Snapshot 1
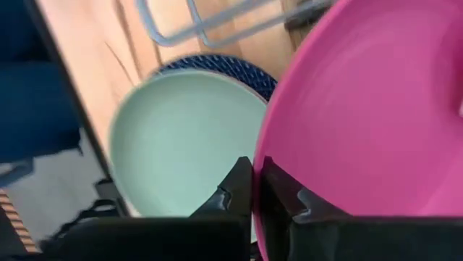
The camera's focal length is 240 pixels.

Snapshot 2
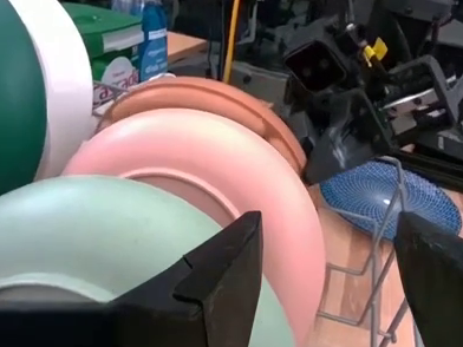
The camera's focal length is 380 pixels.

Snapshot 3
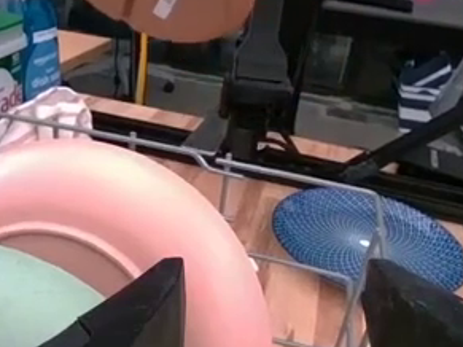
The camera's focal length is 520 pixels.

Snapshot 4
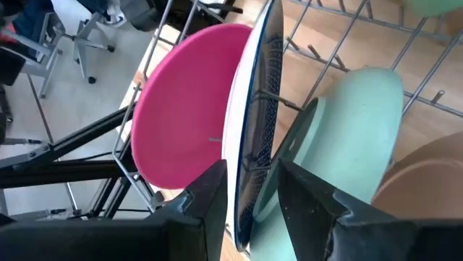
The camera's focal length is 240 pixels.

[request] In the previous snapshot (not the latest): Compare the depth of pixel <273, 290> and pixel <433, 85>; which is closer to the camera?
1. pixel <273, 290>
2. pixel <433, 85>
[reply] 1
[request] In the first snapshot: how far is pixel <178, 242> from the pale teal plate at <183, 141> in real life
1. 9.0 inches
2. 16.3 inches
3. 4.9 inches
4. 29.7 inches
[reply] 1
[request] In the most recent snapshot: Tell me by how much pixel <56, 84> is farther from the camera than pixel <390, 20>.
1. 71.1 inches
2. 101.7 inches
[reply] 2
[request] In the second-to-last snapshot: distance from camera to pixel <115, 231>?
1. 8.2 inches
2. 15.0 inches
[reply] 1
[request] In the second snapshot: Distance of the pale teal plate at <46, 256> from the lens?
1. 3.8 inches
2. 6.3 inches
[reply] 2
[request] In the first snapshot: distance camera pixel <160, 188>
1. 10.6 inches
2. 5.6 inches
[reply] 1
